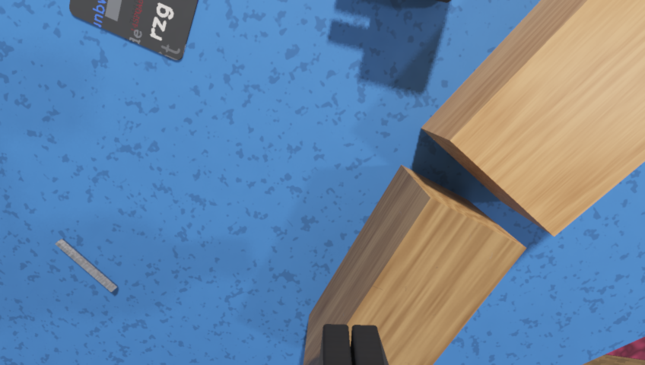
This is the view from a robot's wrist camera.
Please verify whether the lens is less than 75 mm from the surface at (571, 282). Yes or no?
No.

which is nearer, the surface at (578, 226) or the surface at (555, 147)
It looks like the surface at (555, 147) is nearer.

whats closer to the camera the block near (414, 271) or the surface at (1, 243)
The block near (414, 271) is nearer the lens.

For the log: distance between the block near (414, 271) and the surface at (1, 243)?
I get 228 mm.

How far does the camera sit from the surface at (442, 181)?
About 159 mm from the camera.

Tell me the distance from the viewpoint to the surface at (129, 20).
143 mm.

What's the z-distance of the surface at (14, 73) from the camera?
152 mm, roughly.

